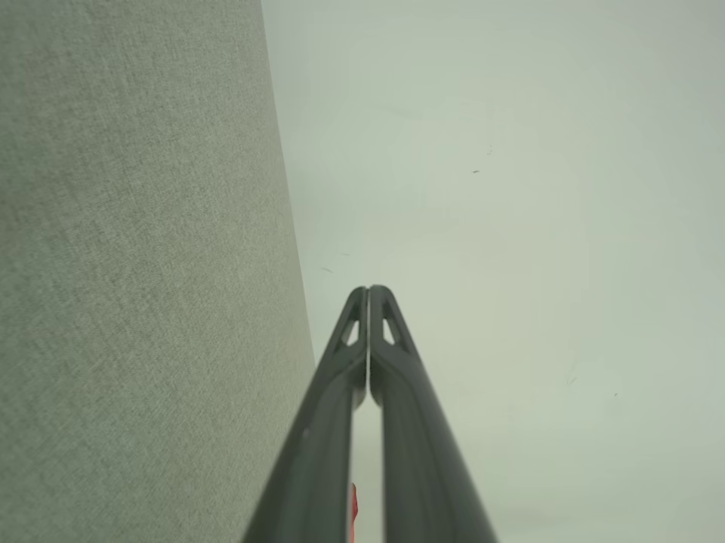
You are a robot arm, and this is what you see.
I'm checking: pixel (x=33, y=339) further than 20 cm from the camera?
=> no
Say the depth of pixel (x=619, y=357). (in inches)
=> 22.5 in
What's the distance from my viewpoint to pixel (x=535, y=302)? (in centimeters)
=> 55.9 cm
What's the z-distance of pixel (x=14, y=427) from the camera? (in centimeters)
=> 12.6 cm
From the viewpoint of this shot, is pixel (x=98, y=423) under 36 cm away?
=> yes
